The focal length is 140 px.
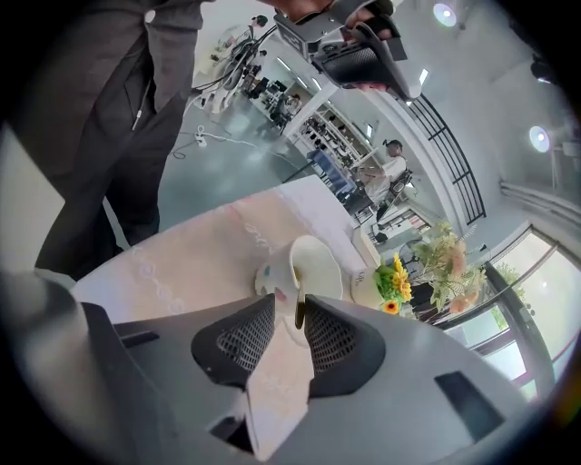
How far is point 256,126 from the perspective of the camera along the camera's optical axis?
2.428m

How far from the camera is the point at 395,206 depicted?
243.99 inches

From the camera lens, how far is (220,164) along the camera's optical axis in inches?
50.56

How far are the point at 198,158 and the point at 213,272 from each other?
1.470 m

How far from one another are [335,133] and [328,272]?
154.07 inches

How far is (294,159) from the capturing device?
9.299 ft

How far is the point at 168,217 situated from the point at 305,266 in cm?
102.6

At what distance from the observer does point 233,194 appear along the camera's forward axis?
124.3 centimetres

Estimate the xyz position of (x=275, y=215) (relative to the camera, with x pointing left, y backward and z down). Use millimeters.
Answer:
(33, -293, -26)

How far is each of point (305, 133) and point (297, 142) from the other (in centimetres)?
32.1

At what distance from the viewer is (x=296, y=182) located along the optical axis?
1.495ft

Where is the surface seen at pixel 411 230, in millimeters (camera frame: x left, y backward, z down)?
(-3850, -3502, 78)

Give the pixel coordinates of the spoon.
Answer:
(298, 311)

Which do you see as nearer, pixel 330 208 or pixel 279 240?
pixel 279 240

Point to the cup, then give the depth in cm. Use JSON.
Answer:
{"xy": [318, 264], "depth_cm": 20.1}

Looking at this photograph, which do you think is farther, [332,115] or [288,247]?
[332,115]

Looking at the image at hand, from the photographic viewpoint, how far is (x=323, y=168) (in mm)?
1591

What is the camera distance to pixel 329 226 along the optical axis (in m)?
0.460

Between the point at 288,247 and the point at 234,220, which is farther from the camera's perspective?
the point at 234,220
